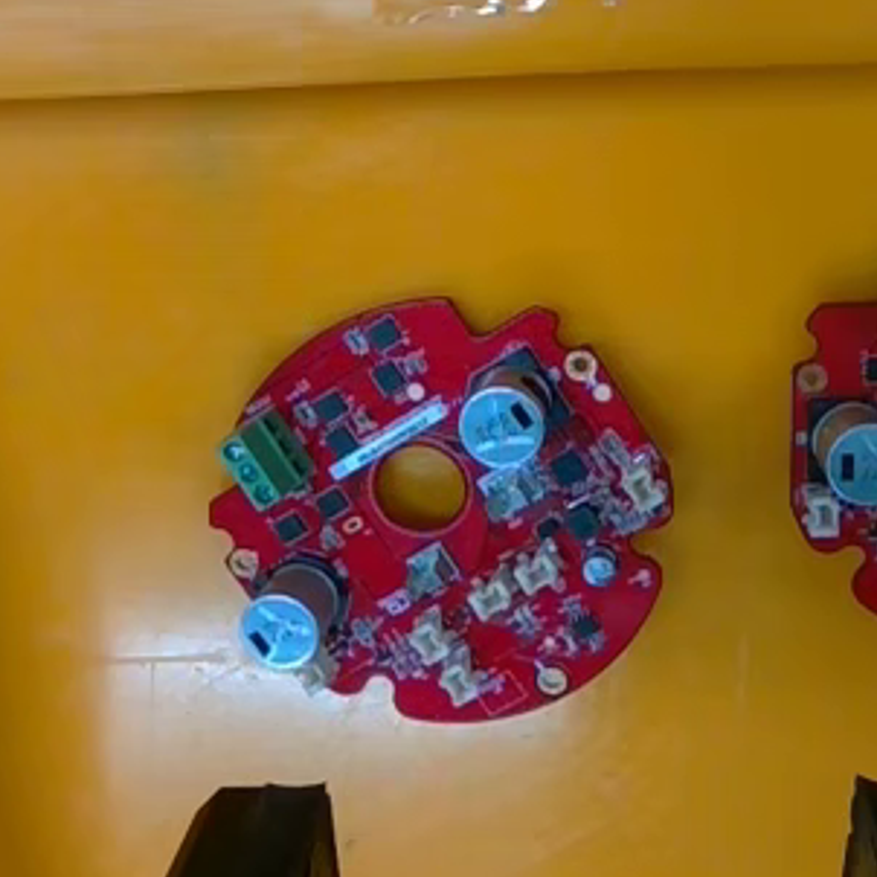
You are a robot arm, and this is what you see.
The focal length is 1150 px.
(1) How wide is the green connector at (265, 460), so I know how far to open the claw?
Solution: 1.4 centimeters
